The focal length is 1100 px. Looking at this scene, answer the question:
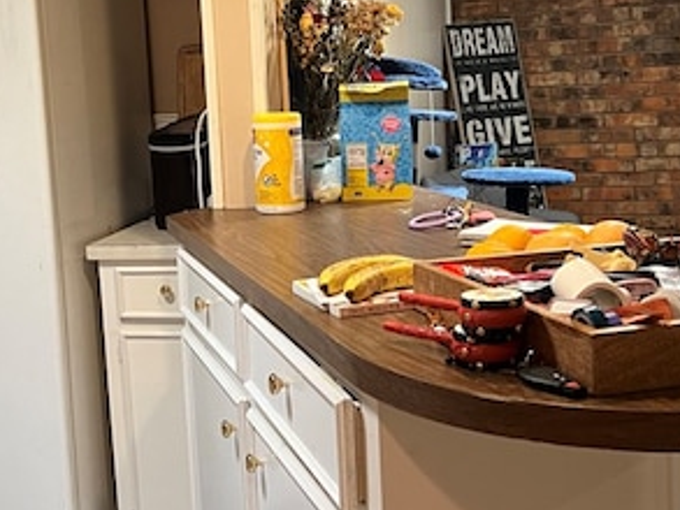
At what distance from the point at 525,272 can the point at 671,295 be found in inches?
9.4

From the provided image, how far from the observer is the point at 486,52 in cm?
552

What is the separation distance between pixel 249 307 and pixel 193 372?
53 cm

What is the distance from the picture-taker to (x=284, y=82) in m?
2.51

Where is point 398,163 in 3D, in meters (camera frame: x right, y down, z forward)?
(0.12, -0.20, 2.40)

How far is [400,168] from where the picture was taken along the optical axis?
2.41 meters

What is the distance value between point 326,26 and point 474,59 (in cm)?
308

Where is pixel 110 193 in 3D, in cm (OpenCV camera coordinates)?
(-64, -17, 304)

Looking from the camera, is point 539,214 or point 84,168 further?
point 539,214

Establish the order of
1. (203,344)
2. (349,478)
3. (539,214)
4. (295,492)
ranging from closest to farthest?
(349,478), (295,492), (203,344), (539,214)

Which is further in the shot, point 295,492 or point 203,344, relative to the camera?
point 203,344

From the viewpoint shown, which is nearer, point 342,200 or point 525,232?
point 525,232

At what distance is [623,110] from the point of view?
5.79m

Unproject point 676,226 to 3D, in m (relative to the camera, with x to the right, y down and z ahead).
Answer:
(1.75, -0.16, 5.92)

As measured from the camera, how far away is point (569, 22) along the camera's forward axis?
575 cm

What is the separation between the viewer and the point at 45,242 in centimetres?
273

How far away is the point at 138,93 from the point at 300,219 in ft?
4.05

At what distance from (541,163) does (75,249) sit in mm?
3560

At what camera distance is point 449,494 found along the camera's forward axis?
1.24m

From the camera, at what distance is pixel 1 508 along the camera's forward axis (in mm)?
2872

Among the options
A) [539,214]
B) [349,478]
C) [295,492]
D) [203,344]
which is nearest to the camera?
[349,478]

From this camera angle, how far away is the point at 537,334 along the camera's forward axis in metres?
1.11

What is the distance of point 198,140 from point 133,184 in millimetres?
425
